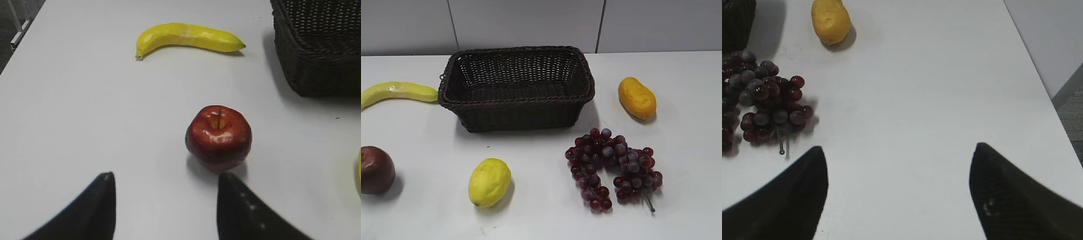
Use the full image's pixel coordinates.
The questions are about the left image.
does the tool need to go right to center on the dark red apple @ (218, 136)
Return a boolean.
true
Would the gripper still be short of the banana @ (187, 38) after advancing 10 in in the direction it points? Return a boolean.
true
remaining gripper advance to the dark red apple @ (218, 136), in inches? Answer in a sentence.
Projected onto the approach axis, the distance from the fingertips to the dark red apple @ (218, 136) comes to 7.6 in.
Could you tell me how far to the left or right the banana @ (187, 38) is from the fingers, in inches? Answer in a sentence.
Measured sideways from the fingers, the position of the banana @ (187, 38) is 1.6 in to the right.
